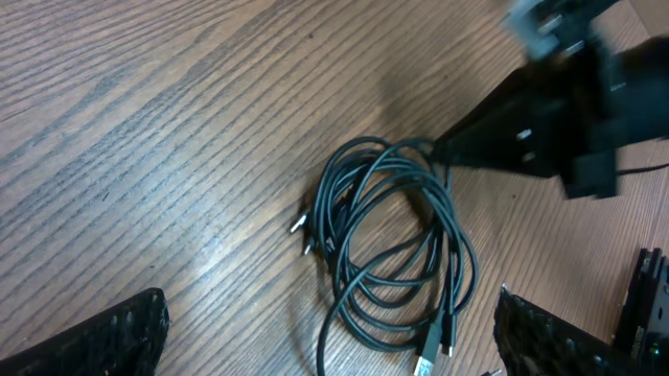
the coil at pixel 392,252 distance from fingertips = 17.1 cm
